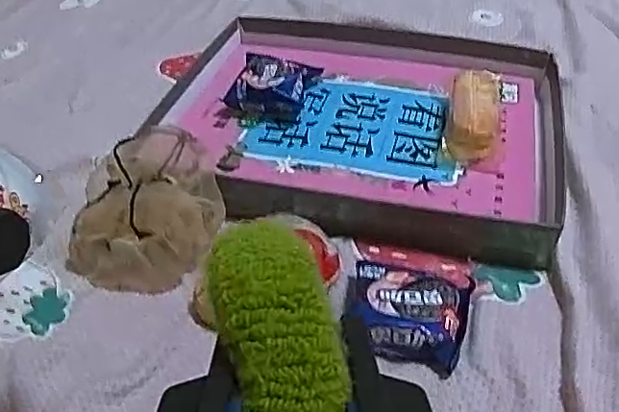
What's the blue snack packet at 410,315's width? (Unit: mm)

64 mm

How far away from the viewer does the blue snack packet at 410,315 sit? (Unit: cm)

29 cm

